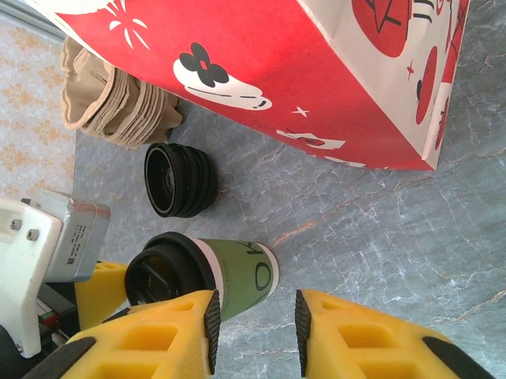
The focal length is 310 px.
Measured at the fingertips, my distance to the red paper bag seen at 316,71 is 7.2 cm.
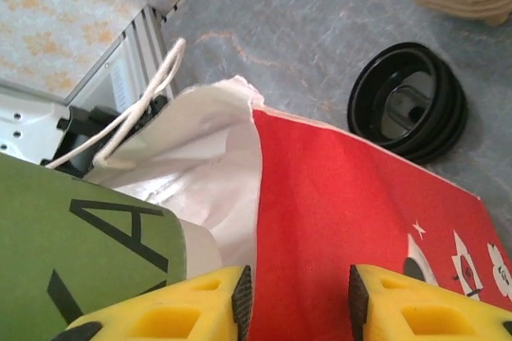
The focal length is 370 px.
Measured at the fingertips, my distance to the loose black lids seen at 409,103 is 22.1 cm.
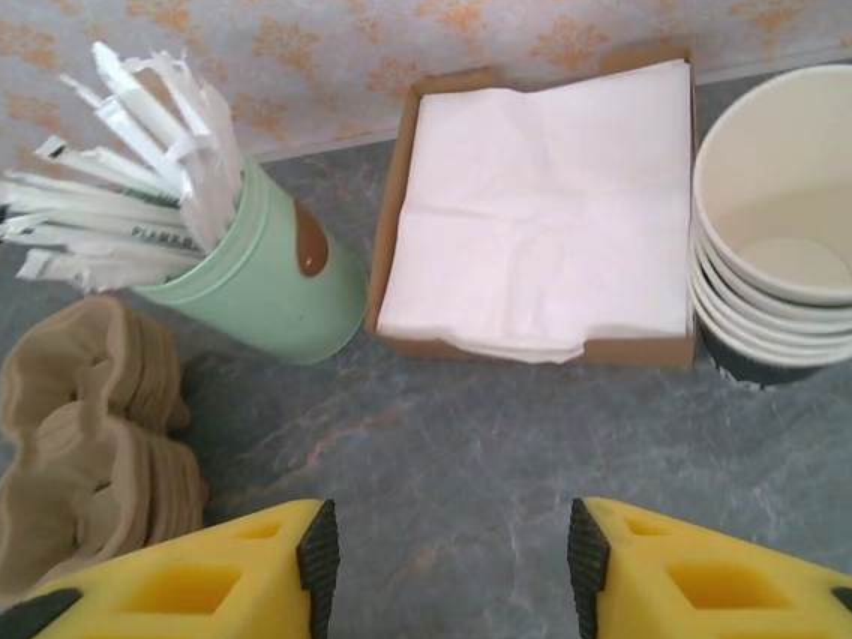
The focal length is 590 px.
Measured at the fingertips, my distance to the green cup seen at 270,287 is 30.4 cm.
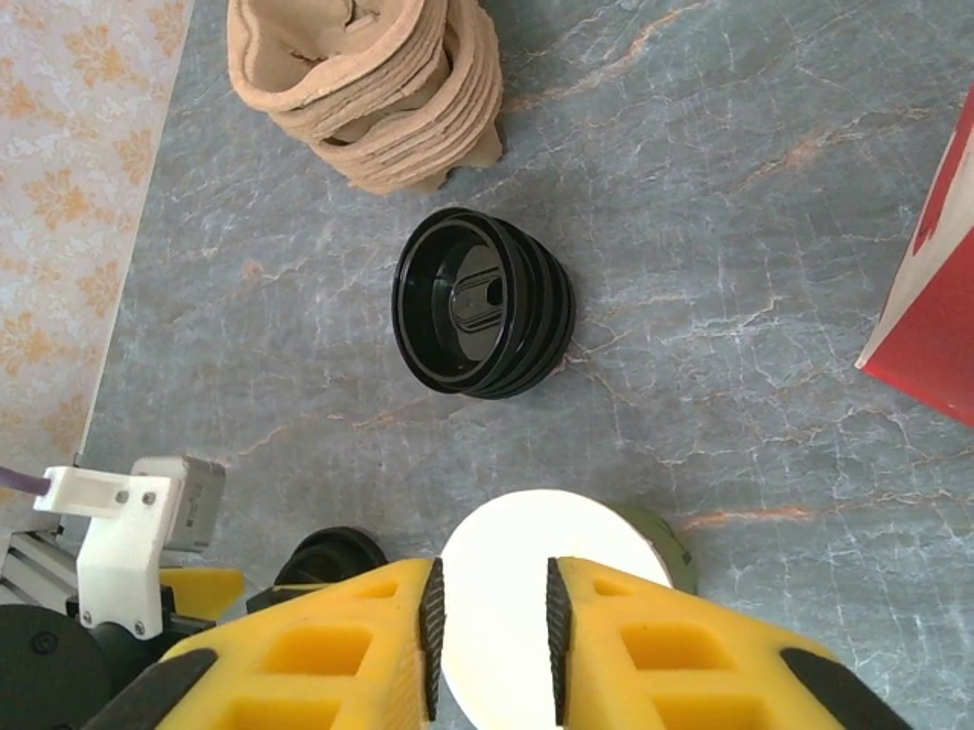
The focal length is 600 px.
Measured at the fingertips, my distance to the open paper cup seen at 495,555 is 11.7 cm.
